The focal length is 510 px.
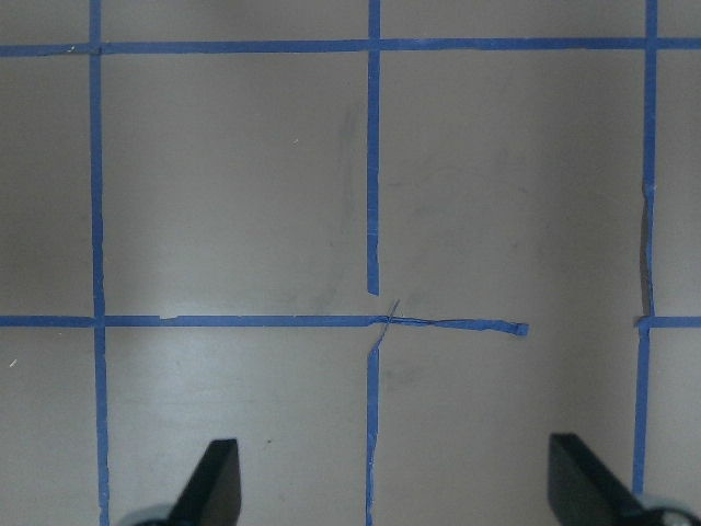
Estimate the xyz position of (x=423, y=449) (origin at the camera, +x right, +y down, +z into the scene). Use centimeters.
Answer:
(6.5, 16.7, 46.1)

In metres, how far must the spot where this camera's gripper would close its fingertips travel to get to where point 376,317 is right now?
0.295

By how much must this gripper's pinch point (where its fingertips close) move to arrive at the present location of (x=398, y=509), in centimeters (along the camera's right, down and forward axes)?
(3.0, 16.5, 30.3)

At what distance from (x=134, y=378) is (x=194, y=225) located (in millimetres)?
150

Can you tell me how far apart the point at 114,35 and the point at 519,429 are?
50.1 cm

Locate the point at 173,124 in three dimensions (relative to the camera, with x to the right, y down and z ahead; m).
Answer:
(-0.157, -0.124, 0.447)

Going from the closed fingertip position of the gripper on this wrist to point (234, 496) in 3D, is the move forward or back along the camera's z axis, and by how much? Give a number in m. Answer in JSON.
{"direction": "back", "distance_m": 0.019}

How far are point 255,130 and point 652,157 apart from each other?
13.70 inches

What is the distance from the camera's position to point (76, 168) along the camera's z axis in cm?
45.0

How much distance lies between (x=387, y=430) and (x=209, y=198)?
0.261m

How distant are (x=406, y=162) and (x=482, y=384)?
20.9 cm

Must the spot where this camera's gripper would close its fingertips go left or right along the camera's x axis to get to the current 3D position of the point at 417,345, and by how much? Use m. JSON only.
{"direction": "right", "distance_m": 0.047}

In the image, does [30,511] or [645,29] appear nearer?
[645,29]

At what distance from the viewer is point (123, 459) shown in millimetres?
464

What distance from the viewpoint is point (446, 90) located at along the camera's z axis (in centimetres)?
44.3

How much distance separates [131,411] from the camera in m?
0.462

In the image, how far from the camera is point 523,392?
1.498ft

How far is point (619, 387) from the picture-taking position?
0.455 m

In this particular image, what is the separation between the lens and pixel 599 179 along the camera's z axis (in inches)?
17.55

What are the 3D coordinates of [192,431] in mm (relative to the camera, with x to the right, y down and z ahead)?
(-145, 151, 462)

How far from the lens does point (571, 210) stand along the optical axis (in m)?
0.448

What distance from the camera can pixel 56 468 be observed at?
46.5cm

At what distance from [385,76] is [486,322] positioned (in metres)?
0.235
